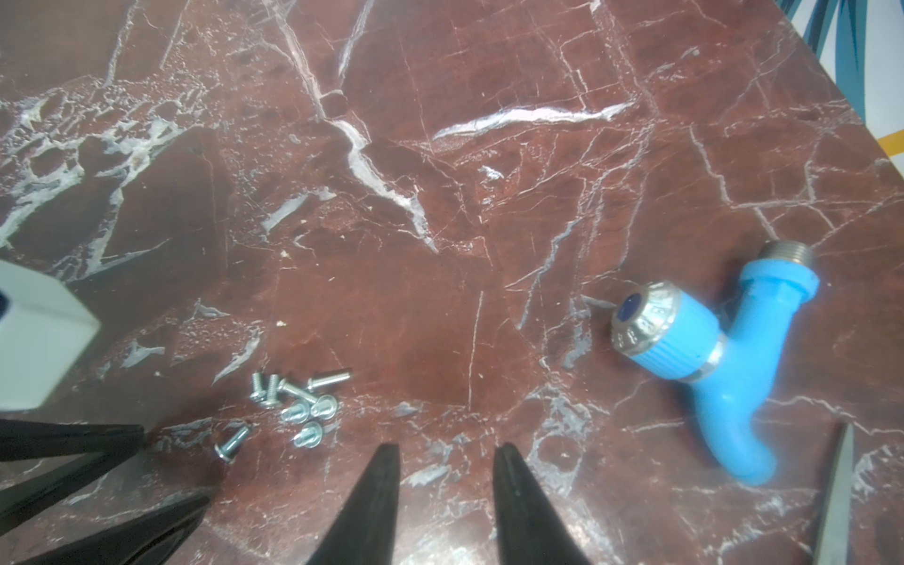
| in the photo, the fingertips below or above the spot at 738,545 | above |
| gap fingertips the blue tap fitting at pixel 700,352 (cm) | 12.0 |
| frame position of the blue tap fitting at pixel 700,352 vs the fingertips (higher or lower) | higher |
